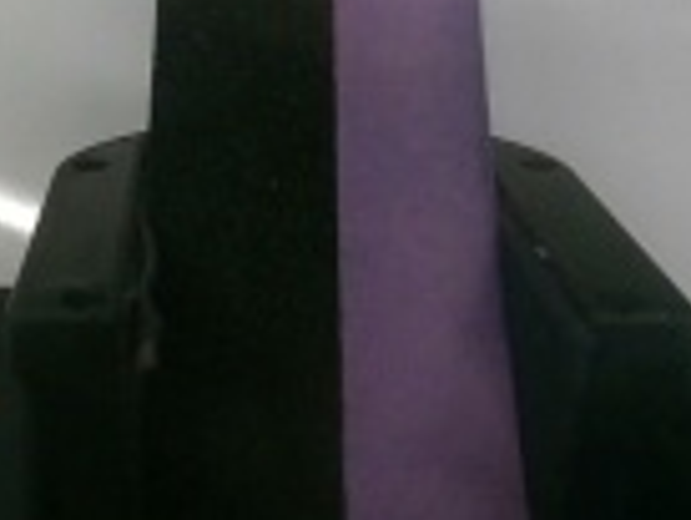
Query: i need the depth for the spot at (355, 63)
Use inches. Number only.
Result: 4.0
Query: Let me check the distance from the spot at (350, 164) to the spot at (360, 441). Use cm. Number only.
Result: 2.4
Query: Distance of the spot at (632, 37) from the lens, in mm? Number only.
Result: 180
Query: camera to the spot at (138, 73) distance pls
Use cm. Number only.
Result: 16.8
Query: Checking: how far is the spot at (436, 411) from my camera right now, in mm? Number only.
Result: 89
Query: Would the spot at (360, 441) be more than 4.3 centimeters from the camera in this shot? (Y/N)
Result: Y
